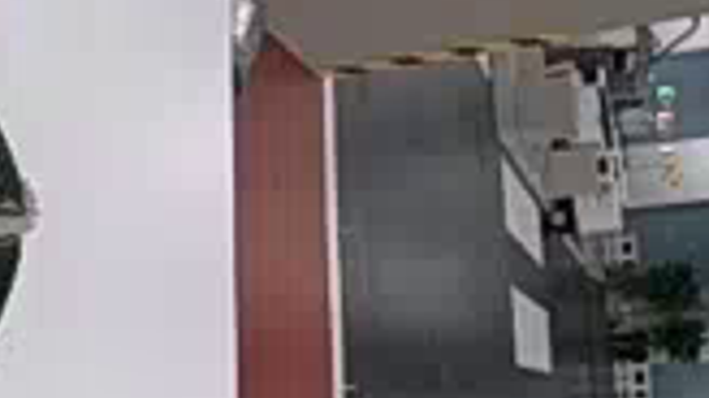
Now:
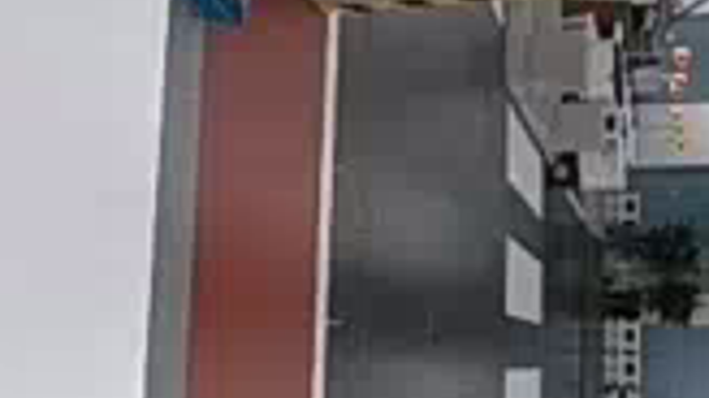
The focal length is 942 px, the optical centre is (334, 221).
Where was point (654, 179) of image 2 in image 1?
[650, 218]
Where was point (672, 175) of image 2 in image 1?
[667, 213]
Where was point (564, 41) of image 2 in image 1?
[549, 89]
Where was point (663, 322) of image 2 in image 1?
[672, 361]
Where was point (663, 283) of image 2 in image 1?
[668, 322]
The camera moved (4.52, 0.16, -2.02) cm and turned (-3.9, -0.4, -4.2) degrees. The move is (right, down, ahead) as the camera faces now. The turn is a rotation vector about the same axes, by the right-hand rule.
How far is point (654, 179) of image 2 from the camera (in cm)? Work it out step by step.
Same point in image 1: (650, 218)
Lens distortion: small
Without the rotation = (650, 218) rotated by (3.9, 0.4, 4.2) degrees = (660, 177)
Parallax in x = 660 - 654 = 6 px, too small to triangulate
Estimated depth ~ 1238.7 cm
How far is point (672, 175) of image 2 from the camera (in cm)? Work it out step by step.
Same point in image 1: (667, 213)
Lens distortion: small
Without the rotation = (667, 213) rotated by (3.9, 0.4, 4.2) degrees = (677, 174)
Parallax in x = 677 - 672 = 5 px, too small to triangulate
Estimated depth ~ 1232.2 cm
